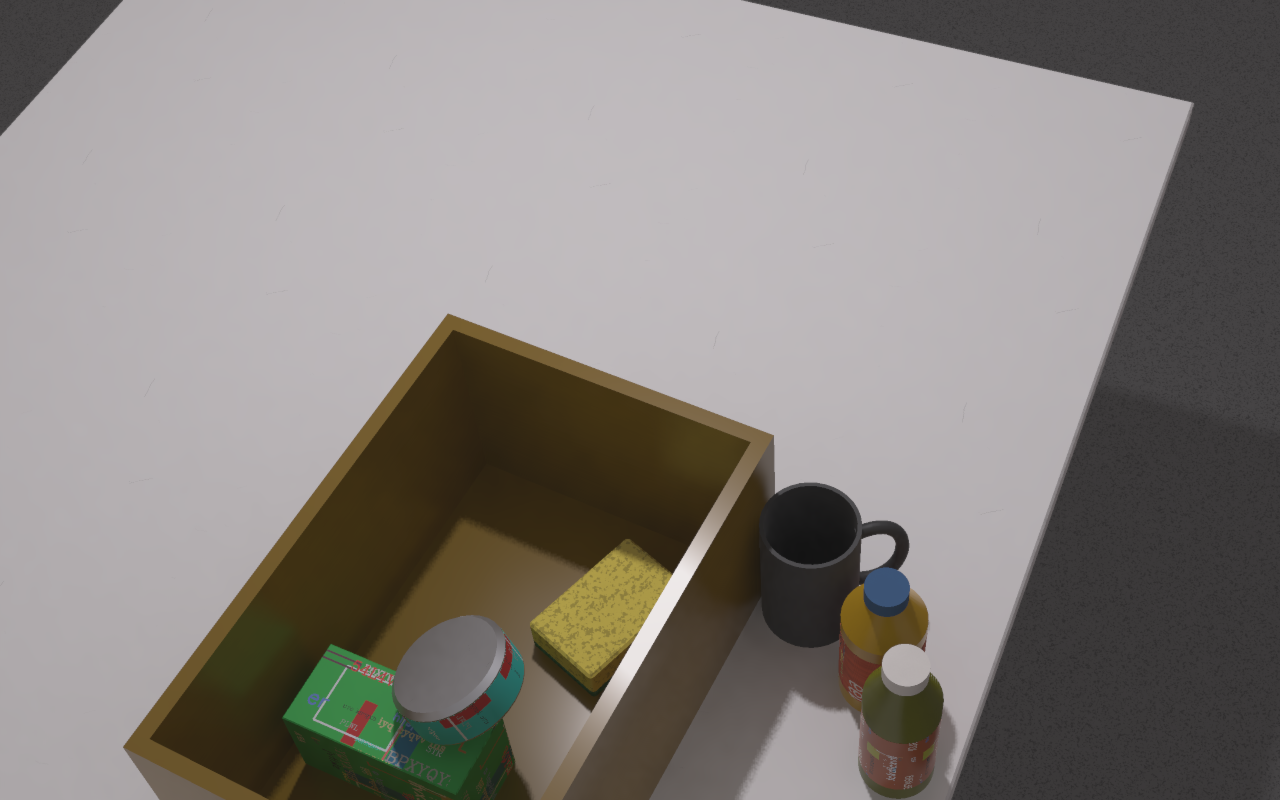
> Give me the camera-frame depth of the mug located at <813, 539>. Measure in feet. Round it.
roughly 4 feet
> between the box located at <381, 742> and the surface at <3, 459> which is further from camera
the surface at <3, 459>
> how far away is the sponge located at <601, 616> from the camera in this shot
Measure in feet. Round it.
roughly 4 feet
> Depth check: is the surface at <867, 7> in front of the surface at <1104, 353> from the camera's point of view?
no
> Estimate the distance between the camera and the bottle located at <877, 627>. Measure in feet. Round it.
roughly 4 feet
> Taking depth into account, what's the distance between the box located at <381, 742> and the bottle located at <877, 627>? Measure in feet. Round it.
roughly 1 foot
